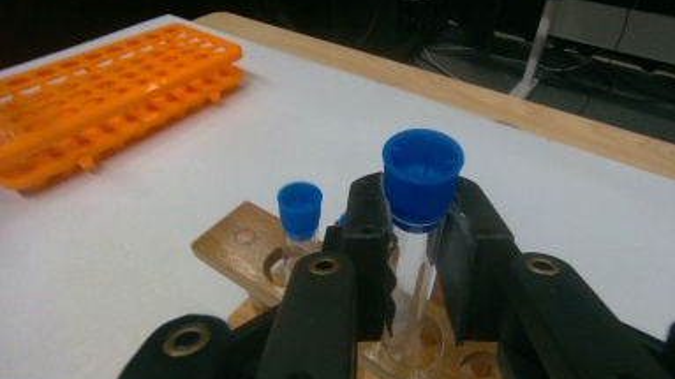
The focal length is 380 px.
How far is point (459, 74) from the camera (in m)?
1.824
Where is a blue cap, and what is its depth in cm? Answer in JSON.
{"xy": [300, 196], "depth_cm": 14.2}
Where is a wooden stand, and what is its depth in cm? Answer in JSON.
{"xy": [237, 247], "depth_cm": 17.2}
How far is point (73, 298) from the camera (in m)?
0.246
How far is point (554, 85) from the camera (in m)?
1.741
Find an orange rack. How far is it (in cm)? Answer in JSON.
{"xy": [83, 103], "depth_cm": 32.8}
